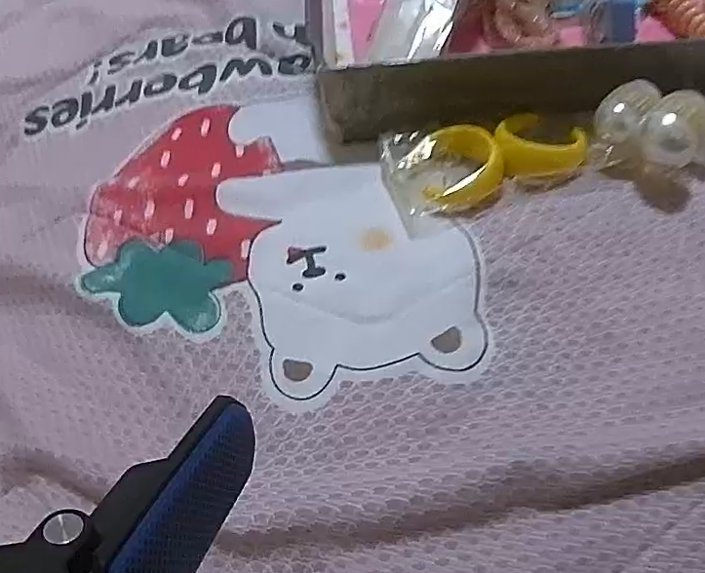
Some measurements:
Would you say the point at (406, 418) or the point at (278, 104) is farther from the camera? Return JSON.
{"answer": "point at (278, 104)"}
Who is nearer to the camera, the point at (164, 370) or the point at (171, 193)? Return JSON.
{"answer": "point at (164, 370)"}
Estimate how far from the lens the point at (238, 256) is. [mm] Return JSON.
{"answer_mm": 214}
What is the distance between the point at (238, 256) and the point at (171, 193), measured point to point? [mm] Return JSON.
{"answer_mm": 50}
So how far away from us is the point at (126, 391) in this picture? [mm] Return JSON.
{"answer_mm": 187}
The point at (437, 248) is how far from the camera? [mm] Return JSON.
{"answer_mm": 204}
What's the length of the vector from the point at (126, 391) to the point at (164, 370)? [mm] Return JSON.
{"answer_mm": 15}
The point at (406, 418) from the point at (278, 104), distance? [mm] Return JSON.
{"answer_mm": 160}
